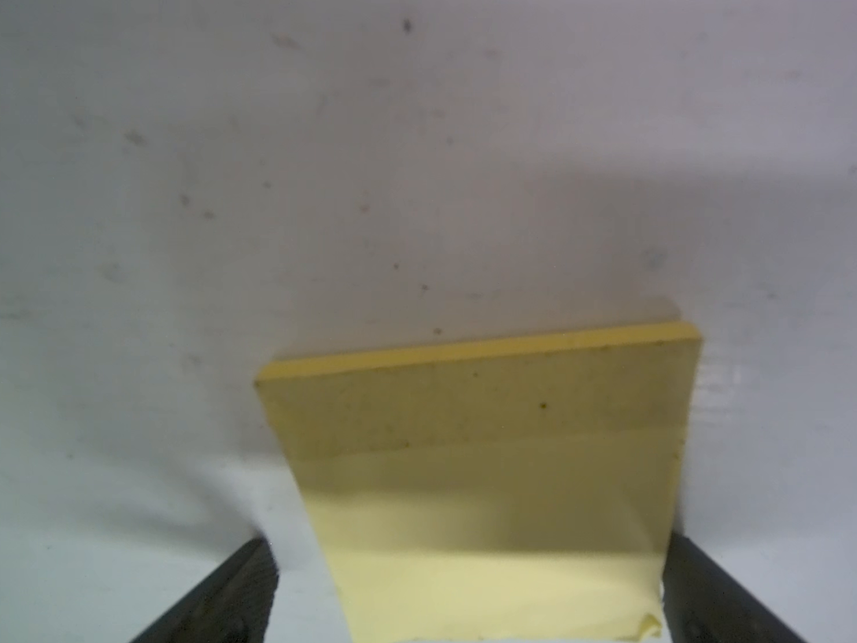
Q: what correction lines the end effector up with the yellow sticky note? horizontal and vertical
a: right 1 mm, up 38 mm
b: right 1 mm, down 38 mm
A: a
